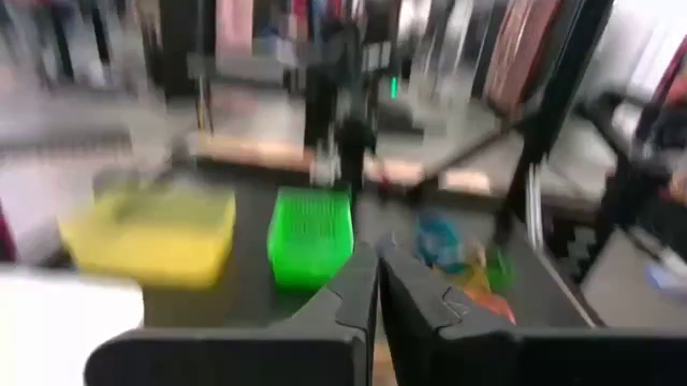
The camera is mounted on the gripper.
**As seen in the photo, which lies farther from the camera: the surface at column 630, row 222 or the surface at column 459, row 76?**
the surface at column 459, row 76

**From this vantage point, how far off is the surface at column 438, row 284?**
around 7.5 cm

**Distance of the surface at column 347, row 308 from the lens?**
around 6.5 cm

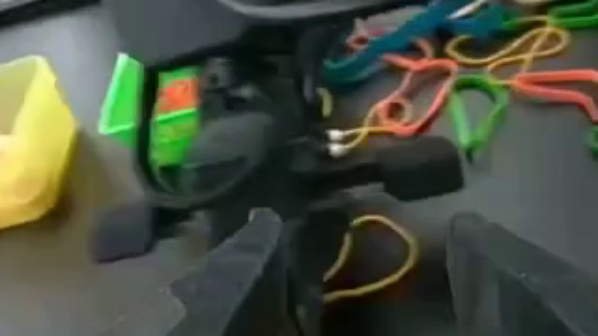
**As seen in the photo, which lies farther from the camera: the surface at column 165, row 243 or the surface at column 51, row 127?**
the surface at column 51, row 127

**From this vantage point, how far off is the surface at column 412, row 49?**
around 46.1 cm

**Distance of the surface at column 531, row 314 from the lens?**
around 7.4 cm

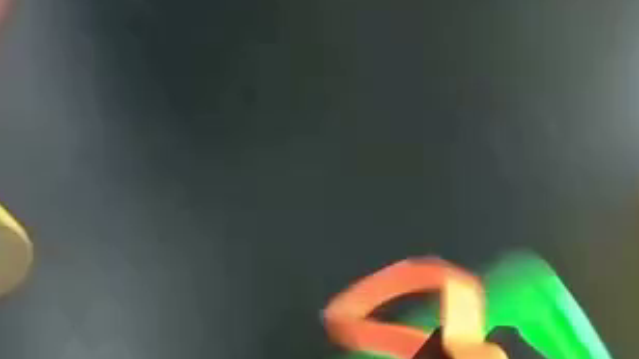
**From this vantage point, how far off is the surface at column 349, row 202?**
around 23.0 cm

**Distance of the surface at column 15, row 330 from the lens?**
around 21.0 cm

